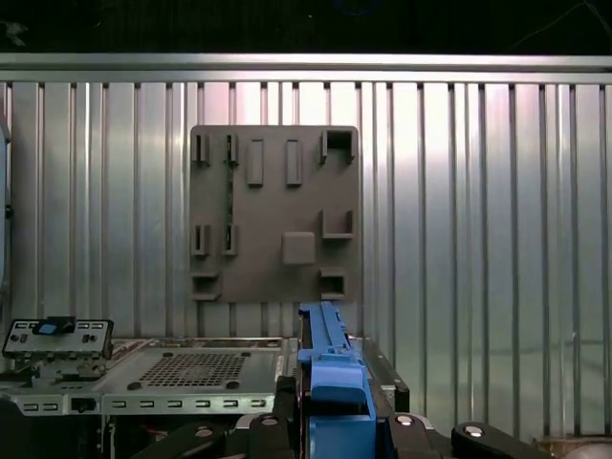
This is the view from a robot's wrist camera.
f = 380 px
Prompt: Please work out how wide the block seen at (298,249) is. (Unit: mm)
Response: 28mm

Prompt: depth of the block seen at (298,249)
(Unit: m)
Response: 0.327m

